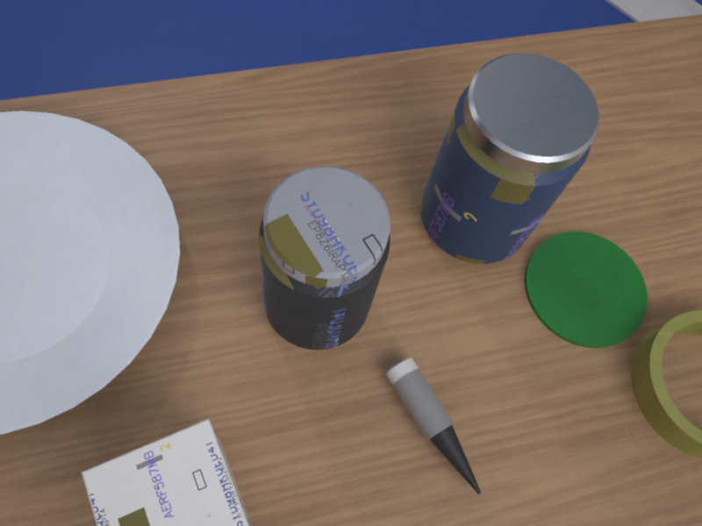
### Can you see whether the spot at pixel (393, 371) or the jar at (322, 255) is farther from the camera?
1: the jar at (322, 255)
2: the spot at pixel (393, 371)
2

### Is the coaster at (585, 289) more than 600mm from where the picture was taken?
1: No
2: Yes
1

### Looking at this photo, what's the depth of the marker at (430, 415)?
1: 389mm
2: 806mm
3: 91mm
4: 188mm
1

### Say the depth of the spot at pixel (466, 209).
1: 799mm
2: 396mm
2

